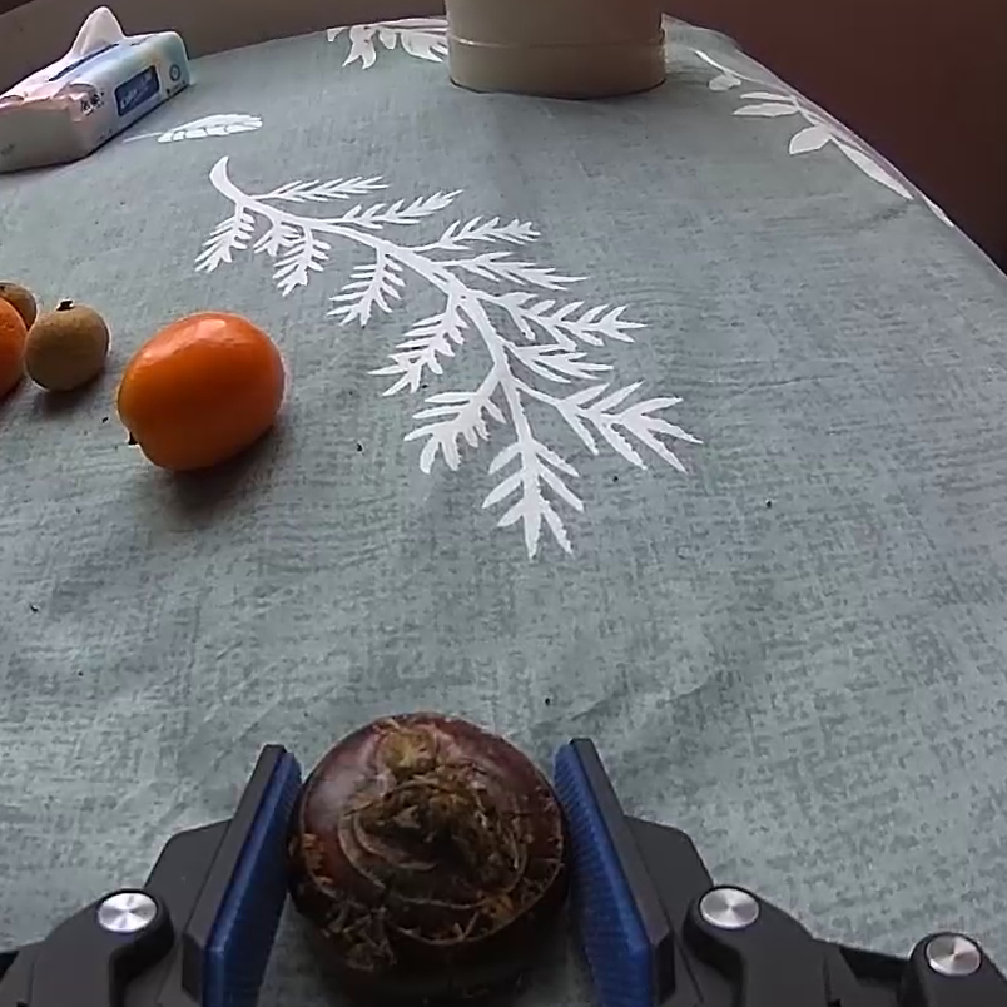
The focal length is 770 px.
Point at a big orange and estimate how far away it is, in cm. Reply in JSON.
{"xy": [201, 393], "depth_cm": 16.9}
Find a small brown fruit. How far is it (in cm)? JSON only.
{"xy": [69, 342], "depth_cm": 21.1}
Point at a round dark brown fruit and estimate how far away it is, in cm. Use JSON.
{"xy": [431, 839], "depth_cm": 9.8}
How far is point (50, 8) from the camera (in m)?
0.505
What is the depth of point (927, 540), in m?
0.142
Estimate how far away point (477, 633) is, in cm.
14.6
